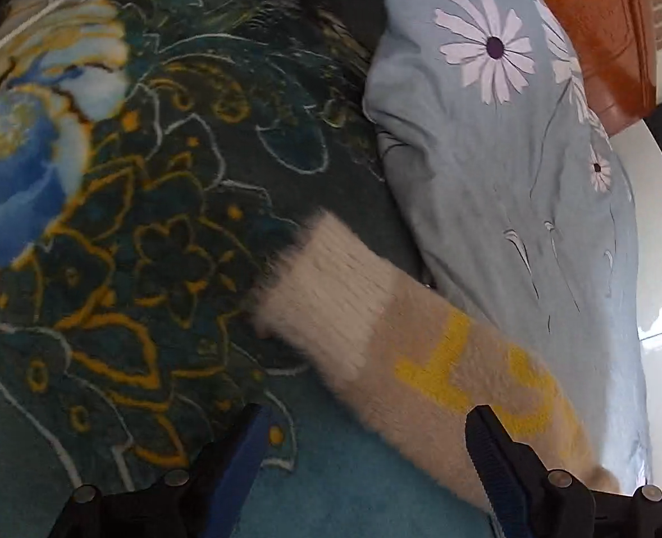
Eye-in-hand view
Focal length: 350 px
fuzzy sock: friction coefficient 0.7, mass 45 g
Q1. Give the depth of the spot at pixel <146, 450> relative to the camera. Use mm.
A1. 94

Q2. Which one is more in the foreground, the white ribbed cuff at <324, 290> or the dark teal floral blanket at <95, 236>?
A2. dark teal floral blanket

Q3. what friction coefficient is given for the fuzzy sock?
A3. the fuzzy sock's friction coefficient is given as 0.7.

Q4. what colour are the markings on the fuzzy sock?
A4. the markings on it are yellow.

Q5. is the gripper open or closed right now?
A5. it's open

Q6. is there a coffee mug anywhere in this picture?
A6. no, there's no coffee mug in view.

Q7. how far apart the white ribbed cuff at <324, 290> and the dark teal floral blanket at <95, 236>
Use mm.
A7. 99

